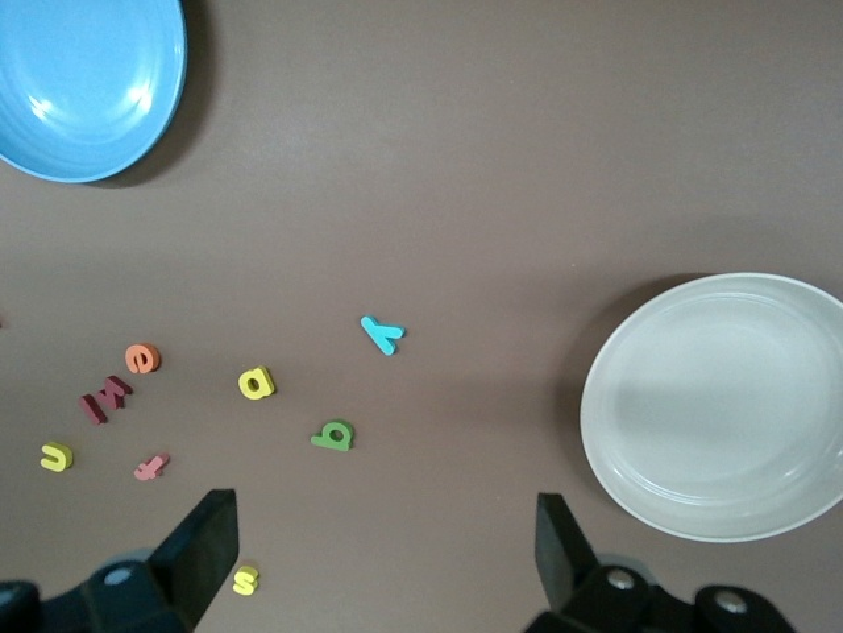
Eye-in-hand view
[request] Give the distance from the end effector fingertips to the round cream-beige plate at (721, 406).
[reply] 302 mm
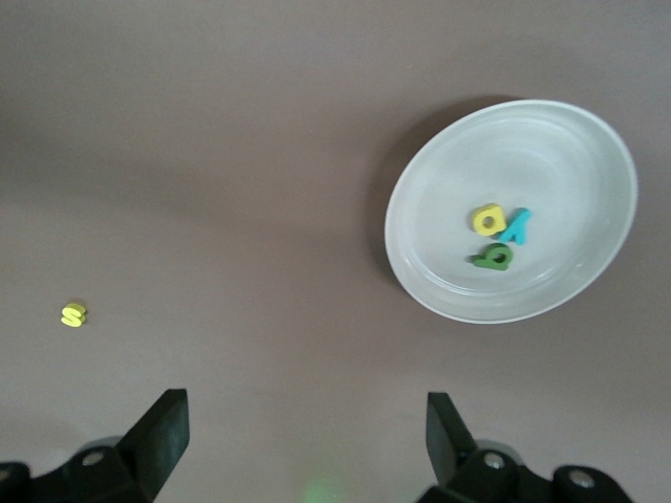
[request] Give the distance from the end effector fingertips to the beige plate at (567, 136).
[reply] 277 mm
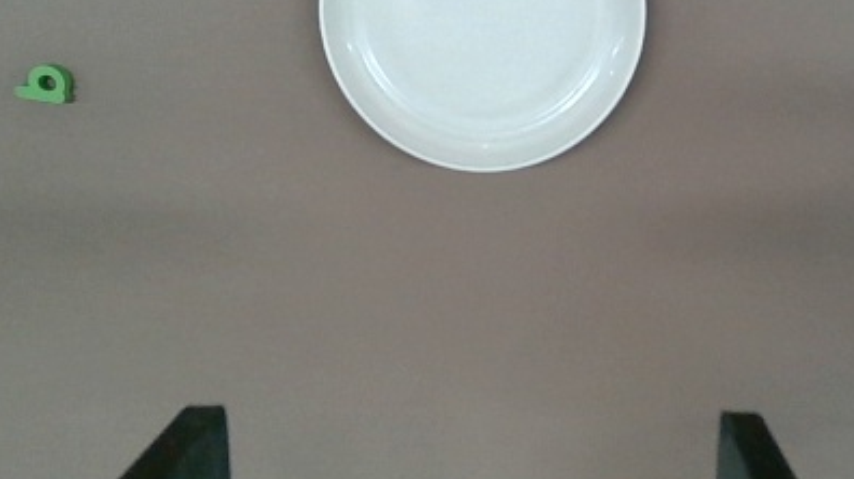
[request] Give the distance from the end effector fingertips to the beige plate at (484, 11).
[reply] 385 mm
